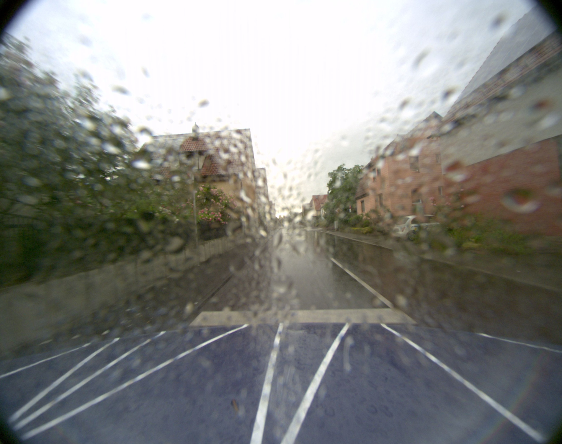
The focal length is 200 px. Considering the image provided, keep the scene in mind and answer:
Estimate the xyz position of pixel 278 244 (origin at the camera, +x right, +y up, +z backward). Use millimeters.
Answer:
(-315, -1587, -15855)

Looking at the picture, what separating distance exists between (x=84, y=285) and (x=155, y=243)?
1.95 m

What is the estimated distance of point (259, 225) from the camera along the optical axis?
73.8ft

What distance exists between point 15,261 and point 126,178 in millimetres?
2503

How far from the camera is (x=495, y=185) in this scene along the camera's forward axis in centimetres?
834

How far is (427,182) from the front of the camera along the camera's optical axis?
16.8m

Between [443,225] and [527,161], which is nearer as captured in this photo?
[527,161]

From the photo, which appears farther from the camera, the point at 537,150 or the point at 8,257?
the point at 537,150

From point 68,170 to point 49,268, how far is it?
4.70 ft

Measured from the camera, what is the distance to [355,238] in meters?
16.8

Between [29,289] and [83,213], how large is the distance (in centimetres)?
367

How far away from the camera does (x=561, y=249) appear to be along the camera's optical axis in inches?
250

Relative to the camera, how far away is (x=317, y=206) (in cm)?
5944

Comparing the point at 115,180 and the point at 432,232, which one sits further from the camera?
the point at 432,232

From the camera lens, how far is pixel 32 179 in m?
3.12

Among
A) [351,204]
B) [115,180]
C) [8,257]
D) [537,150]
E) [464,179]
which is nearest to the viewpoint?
[8,257]

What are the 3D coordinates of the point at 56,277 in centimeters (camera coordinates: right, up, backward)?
(-322, -76, -282)

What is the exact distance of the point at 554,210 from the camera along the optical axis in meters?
6.53

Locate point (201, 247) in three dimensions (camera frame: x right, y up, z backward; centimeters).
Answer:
(-300, -87, -731)

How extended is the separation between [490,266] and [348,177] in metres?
30.0

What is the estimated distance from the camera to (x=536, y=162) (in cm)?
689

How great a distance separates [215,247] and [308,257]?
4.29 meters

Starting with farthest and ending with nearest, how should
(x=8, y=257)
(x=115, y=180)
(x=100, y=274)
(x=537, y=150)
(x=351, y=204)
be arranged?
1. (x=351, y=204)
2. (x=537, y=150)
3. (x=115, y=180)
4. (x=100, y=274)
5. (x=8, y=257)
